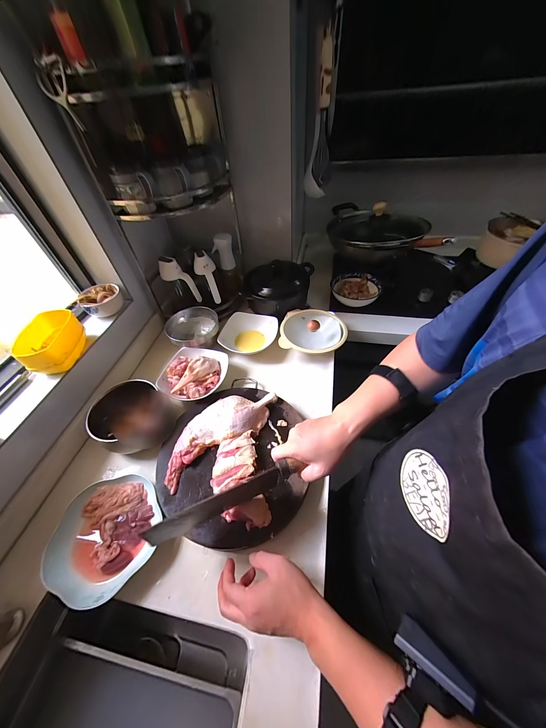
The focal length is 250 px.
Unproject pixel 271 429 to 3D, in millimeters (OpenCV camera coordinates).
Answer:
(-3, 147, 567)

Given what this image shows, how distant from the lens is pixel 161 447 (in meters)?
0.581

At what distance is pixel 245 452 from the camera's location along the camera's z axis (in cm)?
50.8

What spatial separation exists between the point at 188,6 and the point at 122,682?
3.939ft

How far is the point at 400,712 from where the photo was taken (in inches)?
8.96

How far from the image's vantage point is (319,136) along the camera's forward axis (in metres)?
0.711

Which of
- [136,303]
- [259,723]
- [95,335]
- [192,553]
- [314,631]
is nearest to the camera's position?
[314,631]

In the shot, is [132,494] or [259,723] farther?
[132,494]

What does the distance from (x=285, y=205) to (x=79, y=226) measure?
88.1 centimetres

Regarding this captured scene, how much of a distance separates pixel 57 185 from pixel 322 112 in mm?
658

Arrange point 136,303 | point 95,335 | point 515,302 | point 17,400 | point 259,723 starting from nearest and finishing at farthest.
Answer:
1. point 515,302
2. point 259,723
3. point 17,400
4. point 95,335
5. point 136,303

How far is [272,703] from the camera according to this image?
13.53 inches

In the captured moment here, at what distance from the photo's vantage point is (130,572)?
418mm

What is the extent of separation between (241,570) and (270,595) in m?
0.126

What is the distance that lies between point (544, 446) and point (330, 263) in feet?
4.082

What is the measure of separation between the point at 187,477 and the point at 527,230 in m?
1.268

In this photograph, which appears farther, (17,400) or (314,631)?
(17,400)

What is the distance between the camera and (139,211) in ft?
1.972

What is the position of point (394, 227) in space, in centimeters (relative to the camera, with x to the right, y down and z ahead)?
(42.3, -47.5, 87.9)

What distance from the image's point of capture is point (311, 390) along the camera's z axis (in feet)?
2.395

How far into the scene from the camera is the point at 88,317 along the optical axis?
0.678 m

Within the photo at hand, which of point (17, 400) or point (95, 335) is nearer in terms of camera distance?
point (17, 400)

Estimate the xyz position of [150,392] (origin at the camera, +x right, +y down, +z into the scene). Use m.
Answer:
(-0.292, 0.069, 0.602)
